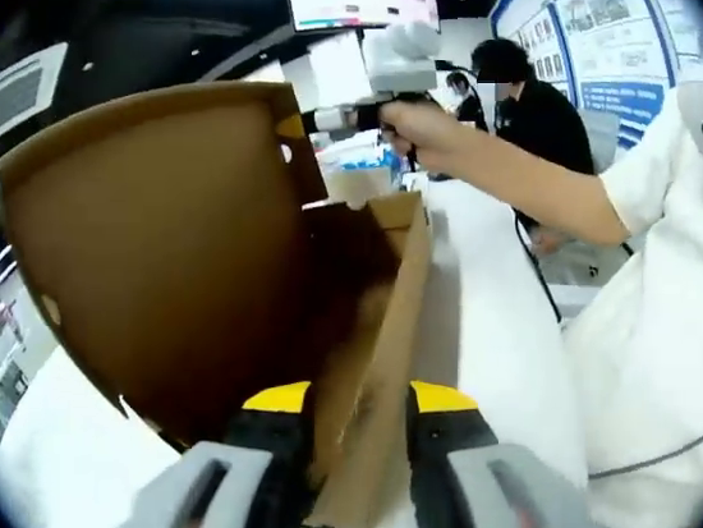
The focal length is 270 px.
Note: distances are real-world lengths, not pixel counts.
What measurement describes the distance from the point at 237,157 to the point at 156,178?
0.09 m

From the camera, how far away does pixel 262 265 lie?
0.755 ft

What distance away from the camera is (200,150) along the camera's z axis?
15.7 cm

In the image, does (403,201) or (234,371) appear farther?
(403,201)

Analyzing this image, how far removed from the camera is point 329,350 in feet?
0.78

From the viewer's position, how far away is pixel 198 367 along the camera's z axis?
14.4 cm

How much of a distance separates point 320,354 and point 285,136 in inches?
9.07

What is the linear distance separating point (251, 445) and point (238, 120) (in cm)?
23.7

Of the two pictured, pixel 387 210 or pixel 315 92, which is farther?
pixel 315 92

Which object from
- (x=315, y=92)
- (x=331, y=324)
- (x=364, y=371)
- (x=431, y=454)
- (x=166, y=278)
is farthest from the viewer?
(x=315, y=92)

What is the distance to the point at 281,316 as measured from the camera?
0.824ft

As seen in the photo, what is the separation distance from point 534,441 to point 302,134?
33.9cm

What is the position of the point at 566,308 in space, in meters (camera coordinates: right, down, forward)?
(0.328, 0.067, 0.309)

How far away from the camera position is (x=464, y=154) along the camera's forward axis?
224mm

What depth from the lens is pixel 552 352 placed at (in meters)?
0.17

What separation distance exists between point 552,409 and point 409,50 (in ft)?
0.99

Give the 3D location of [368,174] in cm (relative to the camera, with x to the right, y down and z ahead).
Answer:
(2.2, -11.3, 32.8)

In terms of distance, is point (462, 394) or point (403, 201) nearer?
point (462, 394)

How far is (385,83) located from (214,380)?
27.6 centimetres

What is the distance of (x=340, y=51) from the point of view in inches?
147.77

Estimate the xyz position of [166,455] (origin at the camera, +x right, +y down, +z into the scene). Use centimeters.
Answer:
(-17.5, 17.9, 15.8)

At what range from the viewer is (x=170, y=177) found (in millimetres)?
132

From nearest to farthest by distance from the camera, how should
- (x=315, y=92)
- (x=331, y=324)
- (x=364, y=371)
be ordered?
(x=364, y=371) < (x=331, y=324) < (x=315, y=92)
